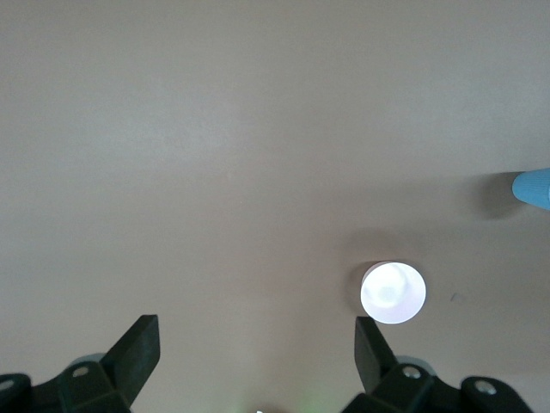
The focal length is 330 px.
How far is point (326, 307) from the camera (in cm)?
66.4
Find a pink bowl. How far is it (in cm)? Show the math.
Location: (394, 292)
Opposite edges: (360, 292), (426, 292)
Span in the image = 426 - 360 = 66 px
Real span ~ 12.3 cm
Depth = focal length * real span / span in the image = 330 * 12.3 / 66 = 61.5 cm
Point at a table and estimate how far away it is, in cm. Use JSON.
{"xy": [257, 331], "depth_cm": 67.7}
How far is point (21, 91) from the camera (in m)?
0.610
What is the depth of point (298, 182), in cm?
62.3
